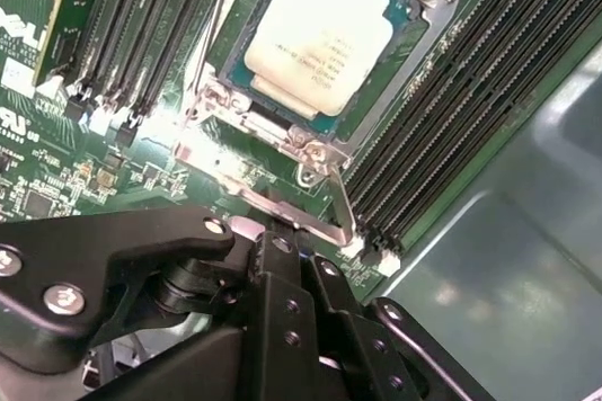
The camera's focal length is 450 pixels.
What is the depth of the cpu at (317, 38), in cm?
16.6
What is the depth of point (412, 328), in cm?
11.9
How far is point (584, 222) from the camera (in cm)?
14.0
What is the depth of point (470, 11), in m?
0.16
